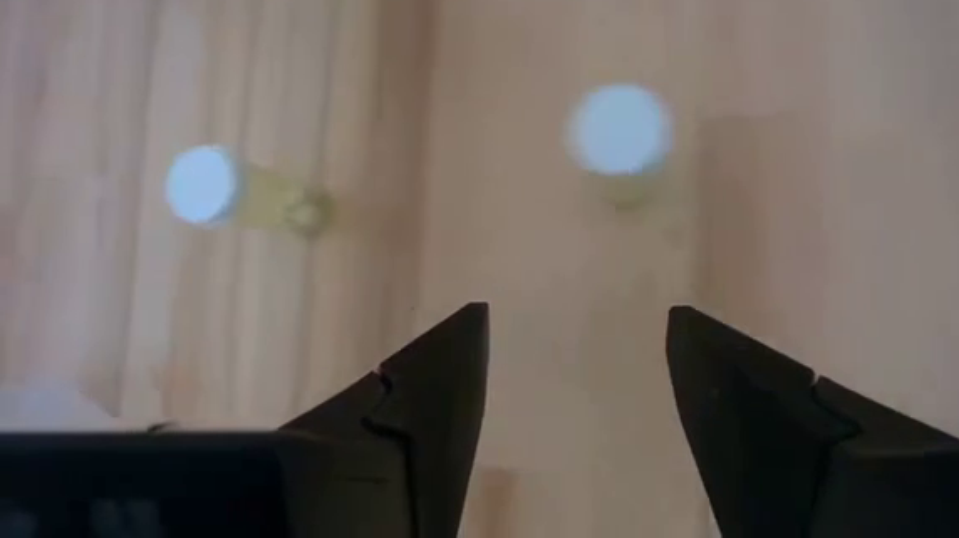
finger-to-white cap at (x=205, y=180) gap:
5.7 inches
